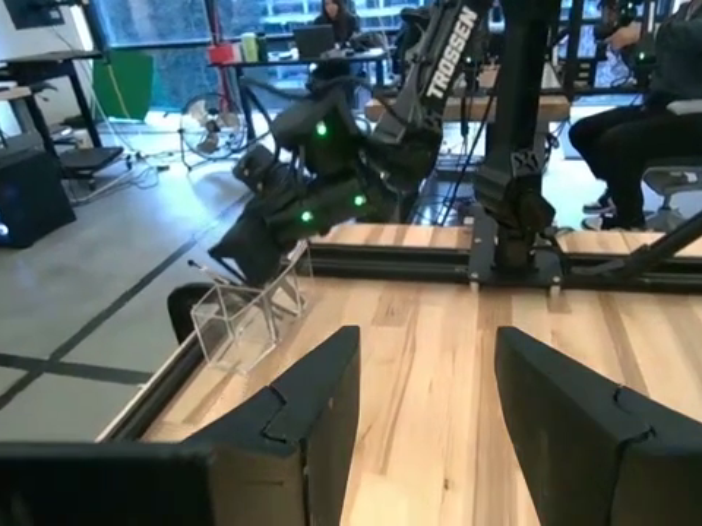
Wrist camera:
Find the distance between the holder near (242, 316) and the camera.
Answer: Roughly 0.567m
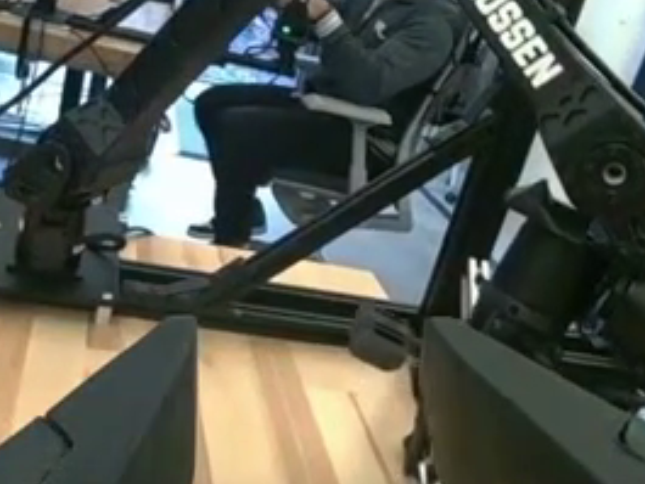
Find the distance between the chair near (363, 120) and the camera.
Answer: Roughly 1.954m
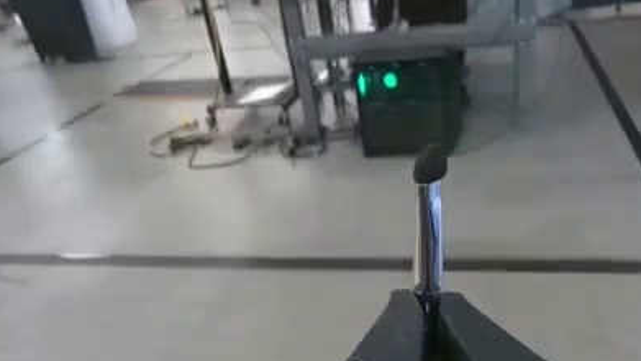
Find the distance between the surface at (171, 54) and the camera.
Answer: Roughly 5.188m
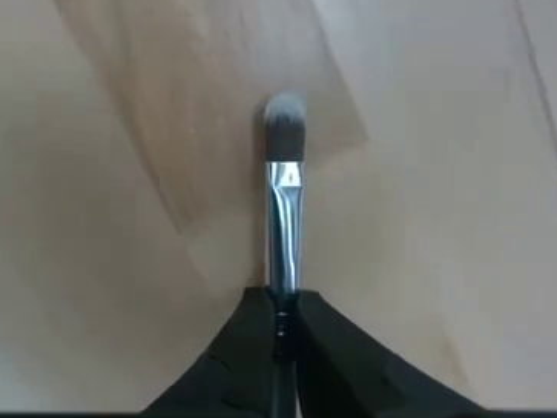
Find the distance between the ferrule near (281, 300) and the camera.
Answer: Roughly 0.104m
